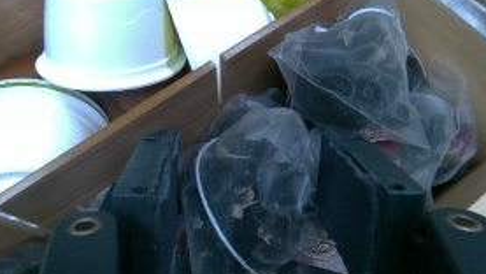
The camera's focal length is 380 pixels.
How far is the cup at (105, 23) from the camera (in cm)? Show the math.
Real span ≈ 4.1 cm
Edge pixels: (44, 23), (171, 23)
Apparent span = 171 - 44 = 127 px
Depth = focal length * real span / apparent span = 380 * 4.1 / 127 = 12.3 cm
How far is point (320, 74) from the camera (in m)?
0.10
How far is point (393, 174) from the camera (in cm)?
7.0
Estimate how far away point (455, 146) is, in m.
0.12
